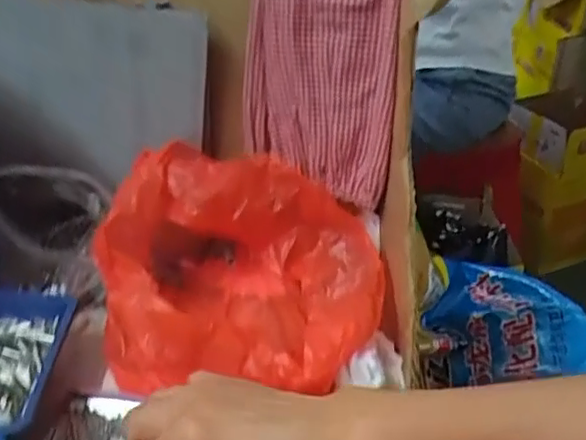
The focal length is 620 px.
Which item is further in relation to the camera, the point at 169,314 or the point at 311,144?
the point at 311,144

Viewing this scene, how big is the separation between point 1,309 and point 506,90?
96.8cm

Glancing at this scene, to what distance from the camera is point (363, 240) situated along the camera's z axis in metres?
0.501

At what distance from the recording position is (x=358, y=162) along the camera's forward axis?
520mm

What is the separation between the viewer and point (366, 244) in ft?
1.632

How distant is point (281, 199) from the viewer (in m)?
0.495

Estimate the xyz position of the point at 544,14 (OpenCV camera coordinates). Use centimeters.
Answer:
(69.0, -56.4, 171.4)

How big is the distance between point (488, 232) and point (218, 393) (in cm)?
85.5

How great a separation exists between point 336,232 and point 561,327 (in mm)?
461

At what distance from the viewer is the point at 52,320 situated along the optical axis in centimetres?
45.8

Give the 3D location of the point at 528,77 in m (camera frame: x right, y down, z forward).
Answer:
(0.754, -0.456, 1.999)

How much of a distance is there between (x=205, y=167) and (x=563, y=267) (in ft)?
4.676

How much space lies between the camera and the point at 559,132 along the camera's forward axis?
141.7 centimetres

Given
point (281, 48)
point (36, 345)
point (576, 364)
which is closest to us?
point (36, 345)

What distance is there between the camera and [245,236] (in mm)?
501

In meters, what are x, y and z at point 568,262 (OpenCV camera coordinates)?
(0.730, 0.113, 1.654)

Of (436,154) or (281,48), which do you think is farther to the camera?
(436,154)

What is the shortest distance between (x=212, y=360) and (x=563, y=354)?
55.2 centimetres

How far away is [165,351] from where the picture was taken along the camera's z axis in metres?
0.400

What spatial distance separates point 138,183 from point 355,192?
18.1 cm

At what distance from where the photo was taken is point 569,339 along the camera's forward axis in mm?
797

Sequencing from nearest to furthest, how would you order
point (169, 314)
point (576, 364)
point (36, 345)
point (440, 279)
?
point (169, 314) → point (36, 345) → point (576, 364) → point (440, 279)
